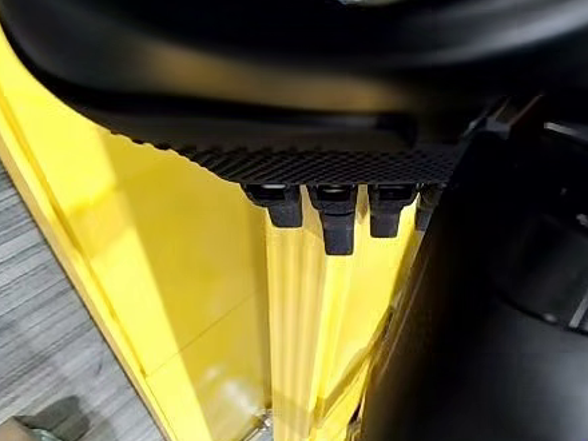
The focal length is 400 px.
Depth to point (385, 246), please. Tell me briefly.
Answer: 10.6 in from the camera.
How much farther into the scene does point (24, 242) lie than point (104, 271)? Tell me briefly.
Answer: Looks like 4.5 in.
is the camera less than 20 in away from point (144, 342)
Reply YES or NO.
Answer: NO
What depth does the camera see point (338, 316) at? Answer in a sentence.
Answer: It's 10.8 in away.
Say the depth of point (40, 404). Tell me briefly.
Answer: Around 34.6 in.
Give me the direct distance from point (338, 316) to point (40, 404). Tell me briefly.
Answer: Approximately 33.9 in.
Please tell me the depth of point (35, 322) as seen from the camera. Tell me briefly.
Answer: Roughly 31.6 in.
